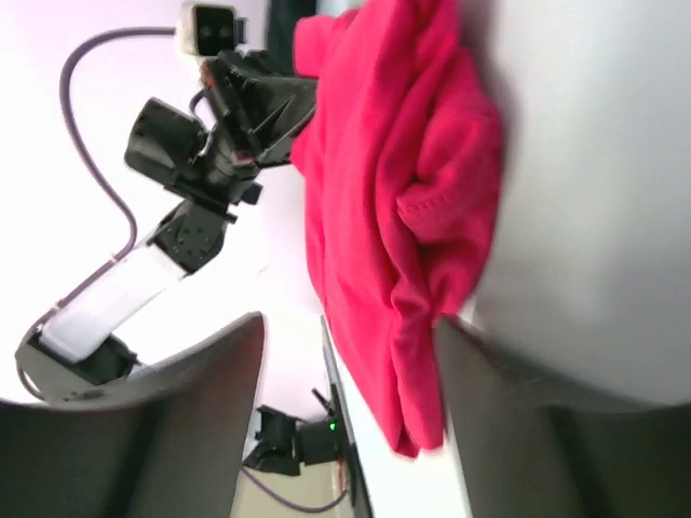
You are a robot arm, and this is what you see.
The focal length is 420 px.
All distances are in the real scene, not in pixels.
measured distance the spot at pixel (152, 274) to the spot at pixel (412, 152) = 0.41m
the spot at pixel (353, 466) depth value = 0.55m
measured distance the spot at pixel (184, 400) to the spot at pixel (120, 46) = 0.76m
depth at the spot at pixel (561, 270) = 0.09m
nearest to cam (the spot at pixel (120, 46)|the spot at pixel (669, 230)) = The spot at pixel (669, 230)
depth reading for the spot at pixel (152, 274) = 0.46m
